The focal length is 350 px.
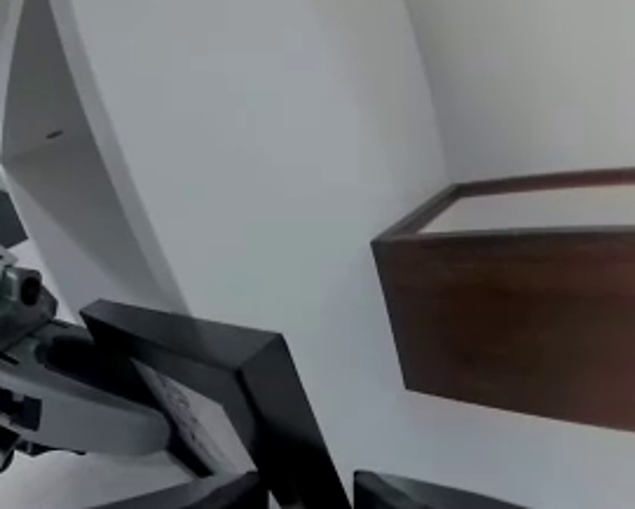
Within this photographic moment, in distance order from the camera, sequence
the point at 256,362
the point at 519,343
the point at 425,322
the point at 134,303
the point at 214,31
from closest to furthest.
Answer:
the point at 256,362 → the point at 214,31 → the point at 519,343 → the point at 425,322 → the point at 134,303

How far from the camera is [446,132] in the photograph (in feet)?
0.88

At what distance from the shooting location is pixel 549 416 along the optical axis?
0.14 meters

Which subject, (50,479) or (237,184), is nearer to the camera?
(237,184)

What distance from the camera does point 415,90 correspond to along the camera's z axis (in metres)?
0.23

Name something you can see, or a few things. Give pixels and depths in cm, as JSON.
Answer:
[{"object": "brown wooden box", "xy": [617, 306], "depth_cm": 11.1}]

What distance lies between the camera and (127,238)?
0.34 m

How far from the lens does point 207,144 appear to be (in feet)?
0.37

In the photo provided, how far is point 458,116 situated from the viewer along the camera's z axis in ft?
0.85

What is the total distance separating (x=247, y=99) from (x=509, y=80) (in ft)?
0.66

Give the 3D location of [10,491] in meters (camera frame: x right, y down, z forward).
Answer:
(-0.257, 0.188, 0.196)

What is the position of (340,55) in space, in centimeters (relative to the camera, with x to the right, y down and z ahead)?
(1.2, -10.1, 16.9)

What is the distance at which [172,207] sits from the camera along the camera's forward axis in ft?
0.34

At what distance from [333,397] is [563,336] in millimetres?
105

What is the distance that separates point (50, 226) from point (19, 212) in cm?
3.1

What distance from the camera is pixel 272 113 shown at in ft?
0.44

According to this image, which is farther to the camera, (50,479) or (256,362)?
(50,479)
